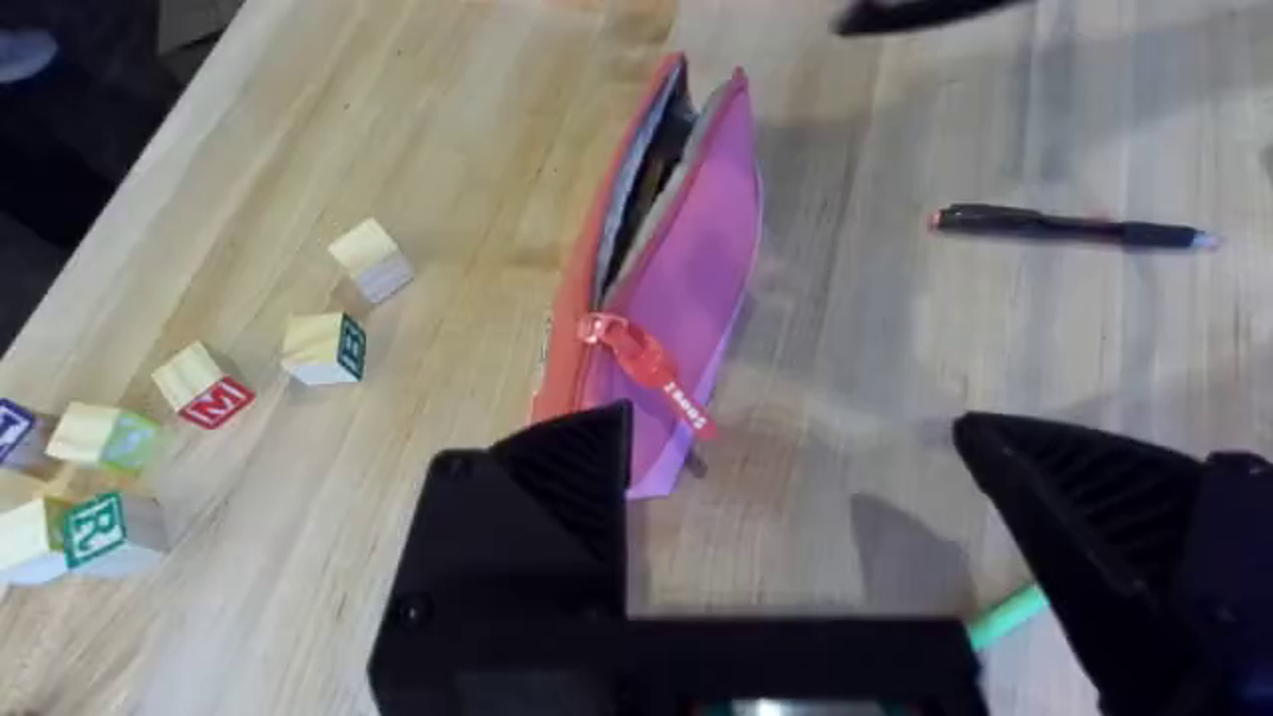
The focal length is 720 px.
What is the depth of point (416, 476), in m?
0.37
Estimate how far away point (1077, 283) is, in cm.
38.3
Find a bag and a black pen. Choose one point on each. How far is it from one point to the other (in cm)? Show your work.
Bag: at (651, 289), depth ~ 30.7 cm
Black pen: at (983, 219), depth ~ 39.5 cm
Gap in the image plane ~ 18.9 cm
Depth gap = 39.5 - 30.7 = 8.8 cm
Distance = sqrt(gap in the image plane**2 + depth gap**2) = sqrt(18.9**2 + 8.8**2) = 20.8 cm
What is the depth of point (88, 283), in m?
0.44
